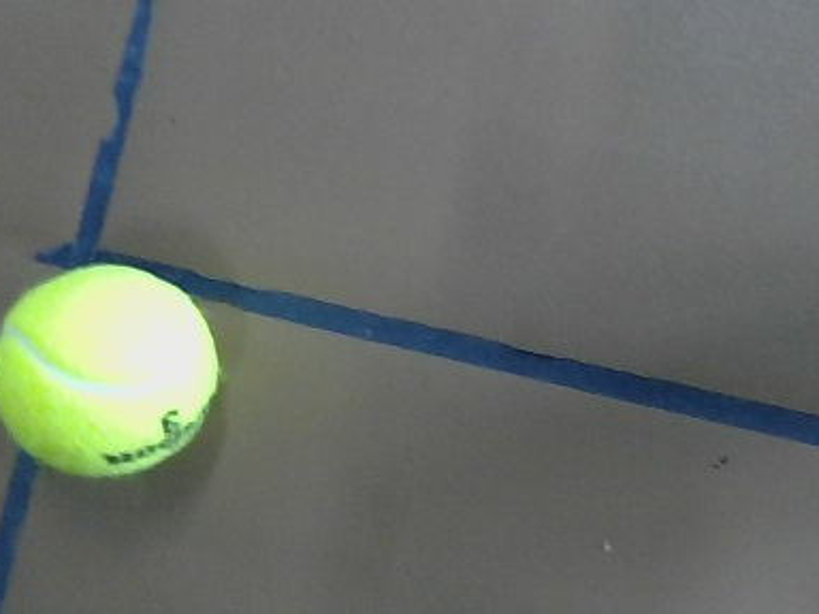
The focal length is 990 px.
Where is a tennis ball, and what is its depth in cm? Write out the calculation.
Pixel: (103, 376)
Edge pixels: (56, 278), (150, 465)
Size in pixels = √((150 - 56)² + (465 - 278)²) = 209 px
Physical size ≈ 6.6 cm
Depth = focal length × physical size / size in pixels = 990 × 6.6 / 209 = 31.3 cm
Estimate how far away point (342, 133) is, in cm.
36.1
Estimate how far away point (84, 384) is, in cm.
29.7
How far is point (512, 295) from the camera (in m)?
0.35
